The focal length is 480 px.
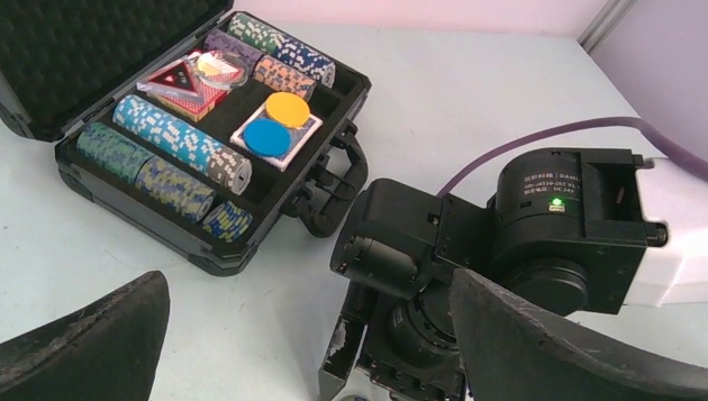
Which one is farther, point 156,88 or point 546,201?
point 156,88

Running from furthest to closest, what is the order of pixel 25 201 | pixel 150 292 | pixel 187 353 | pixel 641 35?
pixel 641 35
pixel 25 201
pixel 187 353
pixel 150 292

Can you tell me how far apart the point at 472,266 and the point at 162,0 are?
1.541ft

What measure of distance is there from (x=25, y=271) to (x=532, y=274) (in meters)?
0.420

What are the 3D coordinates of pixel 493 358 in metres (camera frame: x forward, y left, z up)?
(0.117, -0.033, -0.038)

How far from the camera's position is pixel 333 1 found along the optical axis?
762mm

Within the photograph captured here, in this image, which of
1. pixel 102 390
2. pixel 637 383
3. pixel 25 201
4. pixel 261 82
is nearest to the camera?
pixel 637 383

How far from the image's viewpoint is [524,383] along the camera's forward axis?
3.95 inches

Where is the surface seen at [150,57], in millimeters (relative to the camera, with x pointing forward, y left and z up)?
(532, 230, 160)

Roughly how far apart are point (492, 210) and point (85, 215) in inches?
15.18

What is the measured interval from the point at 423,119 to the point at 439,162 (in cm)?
7.8

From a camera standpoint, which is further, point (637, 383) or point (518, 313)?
point (518, 313)

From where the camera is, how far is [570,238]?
226 millimetres

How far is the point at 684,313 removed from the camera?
63.0cm

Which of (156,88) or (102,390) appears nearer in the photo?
(102,390)

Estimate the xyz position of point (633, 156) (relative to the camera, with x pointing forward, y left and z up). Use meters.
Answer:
(0.256, -0.140, 0.022)

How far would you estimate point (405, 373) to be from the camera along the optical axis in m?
0.353

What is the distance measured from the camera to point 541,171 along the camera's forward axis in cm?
25.6

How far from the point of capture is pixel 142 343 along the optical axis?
0.392ft

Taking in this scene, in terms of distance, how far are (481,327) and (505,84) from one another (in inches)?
30.00

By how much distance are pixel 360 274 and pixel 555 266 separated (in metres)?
0.109

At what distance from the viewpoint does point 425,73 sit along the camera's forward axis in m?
0.774

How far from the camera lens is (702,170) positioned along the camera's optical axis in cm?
24.2
